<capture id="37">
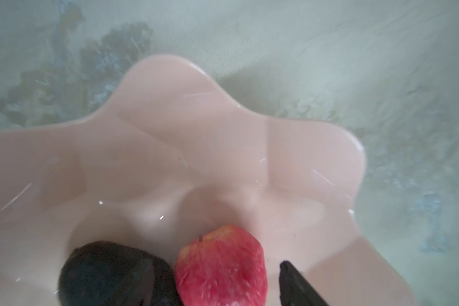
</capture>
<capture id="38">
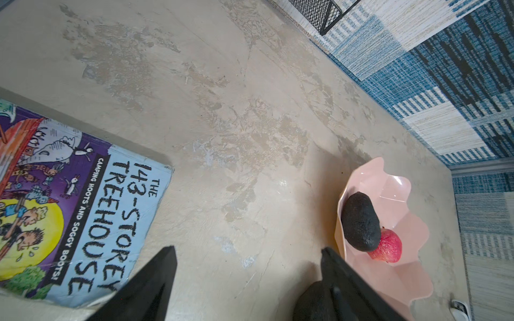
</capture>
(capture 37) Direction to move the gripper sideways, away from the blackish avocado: right.
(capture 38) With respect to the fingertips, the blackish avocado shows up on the right side of the frame.
